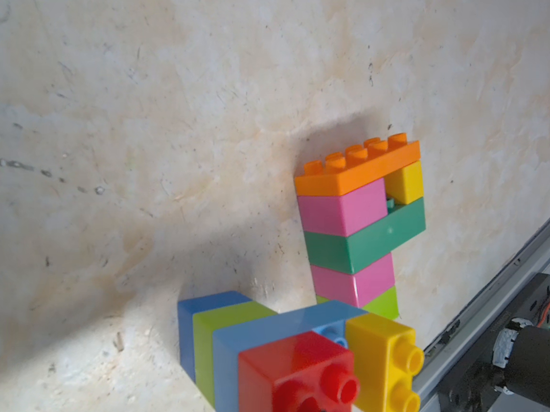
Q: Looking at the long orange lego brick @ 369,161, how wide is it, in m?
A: 0.019 m
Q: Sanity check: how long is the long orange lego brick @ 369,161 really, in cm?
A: 6.6 cm
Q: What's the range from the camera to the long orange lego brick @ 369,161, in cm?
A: 15.0 cm
